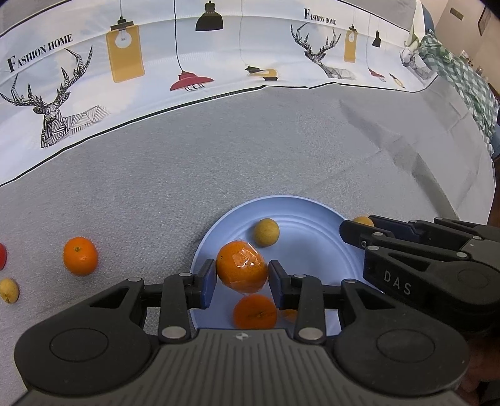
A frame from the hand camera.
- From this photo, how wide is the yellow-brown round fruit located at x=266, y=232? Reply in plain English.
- 2.8 cm, roughly.
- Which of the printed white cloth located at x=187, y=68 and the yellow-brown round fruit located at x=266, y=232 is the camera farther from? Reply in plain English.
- Looks like the printed white cloth.
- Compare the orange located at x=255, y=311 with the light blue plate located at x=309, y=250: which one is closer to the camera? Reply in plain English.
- The orange is closer.
